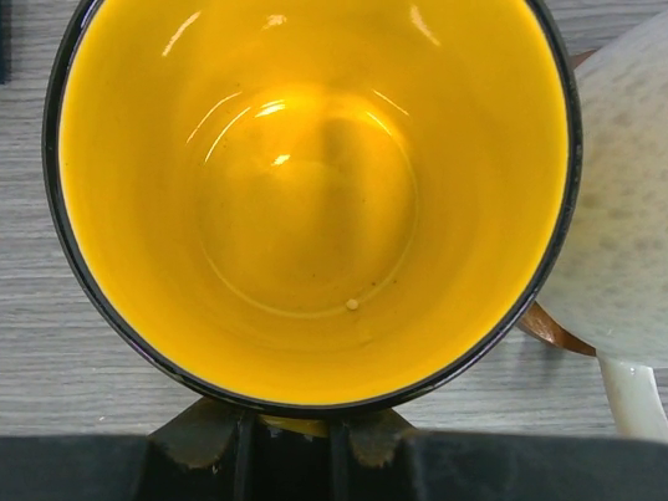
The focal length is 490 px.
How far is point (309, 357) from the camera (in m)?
0.106
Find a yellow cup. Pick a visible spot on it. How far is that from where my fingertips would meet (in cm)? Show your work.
Where the fingertips would meet: at (290, 355), depth ≈ 14.9 cm
Yellow cup: at (312, 195), depth ≈ 13.7 cm
Forward = object depth - fingertip depth = 13.7 - 14.9 = -1.2 cm
Right of the fingertips ≈ 0.7 cm
Down from the fingertips ≈ -4.6 cm
Straight-line distance = √(forward² + right² + down²) = √((-1.2)² + 0.7² + (-4.6)²) = 4.8 cm
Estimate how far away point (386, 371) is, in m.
0.091
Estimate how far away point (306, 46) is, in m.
0.113
